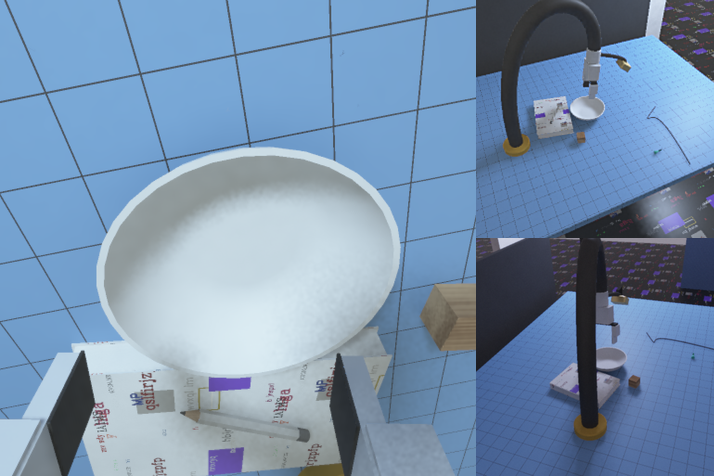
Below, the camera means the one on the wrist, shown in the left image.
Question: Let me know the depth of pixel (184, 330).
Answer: 22.8 centimetres

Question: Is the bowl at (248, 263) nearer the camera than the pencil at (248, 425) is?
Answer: Yes

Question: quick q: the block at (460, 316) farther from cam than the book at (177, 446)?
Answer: No

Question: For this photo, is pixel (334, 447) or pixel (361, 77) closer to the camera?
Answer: Pixel (361, 77)

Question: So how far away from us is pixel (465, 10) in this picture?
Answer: 16.4 centimetres

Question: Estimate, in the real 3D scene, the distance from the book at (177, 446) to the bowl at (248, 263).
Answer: 14.9 centimetres

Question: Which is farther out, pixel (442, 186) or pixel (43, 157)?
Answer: Pixel (442, 186)

